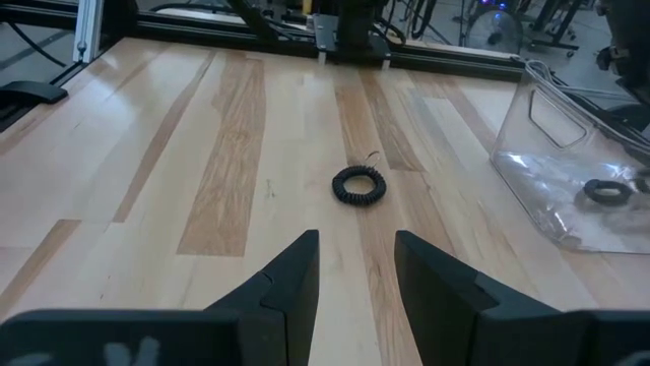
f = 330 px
From the wrist camera view, how far is the black coil seen at 360,171 from the fingertips? Round it.
Answer:
21 cm
